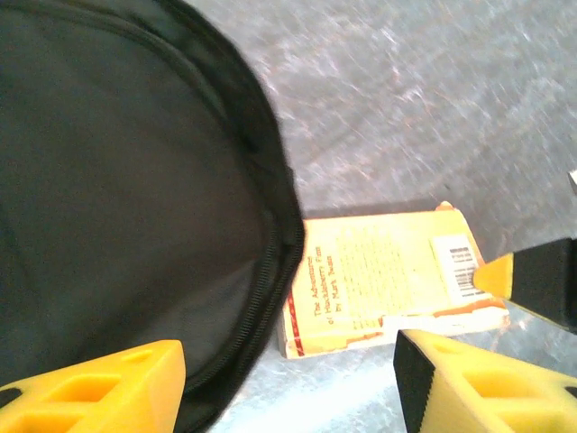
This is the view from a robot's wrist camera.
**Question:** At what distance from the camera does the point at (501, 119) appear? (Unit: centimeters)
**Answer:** 38.9

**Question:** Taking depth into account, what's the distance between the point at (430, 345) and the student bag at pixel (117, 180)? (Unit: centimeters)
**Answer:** 23.8

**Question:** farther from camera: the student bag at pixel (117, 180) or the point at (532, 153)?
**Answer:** point at (532, 153)

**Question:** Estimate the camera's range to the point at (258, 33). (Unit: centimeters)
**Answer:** 33.7

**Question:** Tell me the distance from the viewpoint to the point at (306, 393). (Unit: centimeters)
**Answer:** 28.7

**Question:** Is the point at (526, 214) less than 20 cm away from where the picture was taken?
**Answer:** no

